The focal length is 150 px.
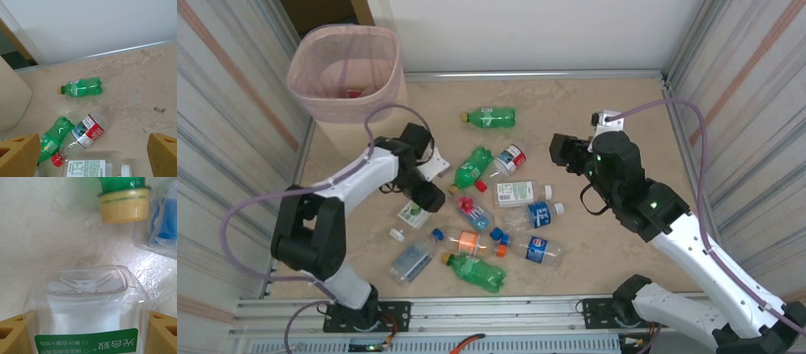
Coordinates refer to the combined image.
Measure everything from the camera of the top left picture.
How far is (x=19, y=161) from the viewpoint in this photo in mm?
72

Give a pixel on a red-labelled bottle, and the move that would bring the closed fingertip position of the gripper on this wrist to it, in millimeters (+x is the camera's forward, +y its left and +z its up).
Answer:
(88,130), offset (269, 4, -72)

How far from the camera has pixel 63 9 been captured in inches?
22.87

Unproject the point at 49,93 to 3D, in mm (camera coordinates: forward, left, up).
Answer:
(599, 160, -19)

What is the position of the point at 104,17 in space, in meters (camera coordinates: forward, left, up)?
(0.581, -0.064, 0.286)

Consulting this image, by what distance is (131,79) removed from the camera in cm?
49.0

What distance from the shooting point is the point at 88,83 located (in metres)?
0.477

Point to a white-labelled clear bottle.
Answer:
(86, 167)

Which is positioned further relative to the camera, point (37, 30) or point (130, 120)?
point (37, 30)

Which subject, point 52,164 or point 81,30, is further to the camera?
point 81,30

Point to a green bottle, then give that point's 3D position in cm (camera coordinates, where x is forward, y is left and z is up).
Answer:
(55, 138), at (39.7, 9.0, -13.6)

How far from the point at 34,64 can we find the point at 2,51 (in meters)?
2.506

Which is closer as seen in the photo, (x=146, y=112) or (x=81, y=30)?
(x=146, y=112)

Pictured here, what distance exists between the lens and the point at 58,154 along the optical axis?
391 mm

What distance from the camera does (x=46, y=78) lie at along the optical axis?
26.29 inches

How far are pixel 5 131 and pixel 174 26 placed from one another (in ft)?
2.536

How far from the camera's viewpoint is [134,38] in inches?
24.85

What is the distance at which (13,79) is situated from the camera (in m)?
0.534

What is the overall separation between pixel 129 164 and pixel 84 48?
21.62 inches

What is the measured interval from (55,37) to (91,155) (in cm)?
55.2
